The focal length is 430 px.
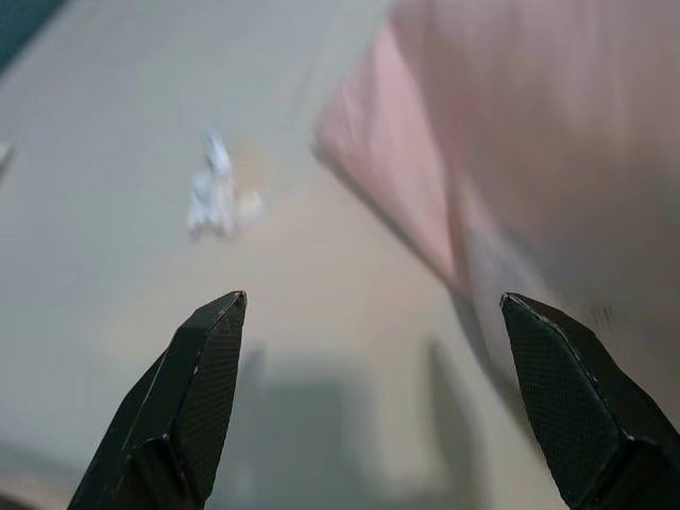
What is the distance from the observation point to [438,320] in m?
0.189

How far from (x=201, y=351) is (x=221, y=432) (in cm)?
2.0

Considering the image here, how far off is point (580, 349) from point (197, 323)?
0.246ft

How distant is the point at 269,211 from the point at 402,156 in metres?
0.091

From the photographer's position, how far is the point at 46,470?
0.220 meters

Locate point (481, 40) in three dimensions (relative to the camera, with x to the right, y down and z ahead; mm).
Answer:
(55, -81, 166)

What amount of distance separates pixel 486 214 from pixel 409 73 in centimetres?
9.0

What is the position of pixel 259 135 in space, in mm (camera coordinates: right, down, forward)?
(-58, -82, 311)

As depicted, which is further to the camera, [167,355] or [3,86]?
[3,86]

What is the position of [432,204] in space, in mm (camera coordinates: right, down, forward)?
(43, -21, 202)

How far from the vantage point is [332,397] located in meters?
0.185

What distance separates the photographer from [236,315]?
0.103 m

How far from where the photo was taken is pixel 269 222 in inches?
10.08

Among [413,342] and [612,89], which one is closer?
[612,89]

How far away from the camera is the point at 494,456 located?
154 mm

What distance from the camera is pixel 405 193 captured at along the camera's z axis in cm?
21.0

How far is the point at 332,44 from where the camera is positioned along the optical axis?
361 mm

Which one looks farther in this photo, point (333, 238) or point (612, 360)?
point (333, 238)

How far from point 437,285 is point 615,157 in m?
0.099

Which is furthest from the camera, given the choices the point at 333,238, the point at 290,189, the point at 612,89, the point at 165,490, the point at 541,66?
the point at 290,189

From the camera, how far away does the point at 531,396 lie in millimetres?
96

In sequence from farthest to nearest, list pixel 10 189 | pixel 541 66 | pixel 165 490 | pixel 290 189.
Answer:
pixel 10 189 → pixel 290 189 → pixel 541 66 → pixel 165 490

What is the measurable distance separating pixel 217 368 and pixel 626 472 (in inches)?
2.86
